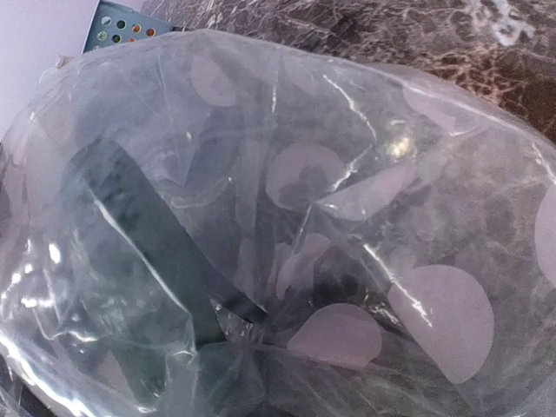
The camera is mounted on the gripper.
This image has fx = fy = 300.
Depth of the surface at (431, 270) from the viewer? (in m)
0.066 m from the camera.

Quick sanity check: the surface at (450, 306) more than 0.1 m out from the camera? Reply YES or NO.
NO

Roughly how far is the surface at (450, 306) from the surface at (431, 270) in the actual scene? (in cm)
Looks like 1.1 cm.

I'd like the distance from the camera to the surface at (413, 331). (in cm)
Close to 6.8 cm.

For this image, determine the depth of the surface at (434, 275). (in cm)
Looks like 6.6 cm.

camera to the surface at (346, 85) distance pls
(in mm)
Close to 88 mm.

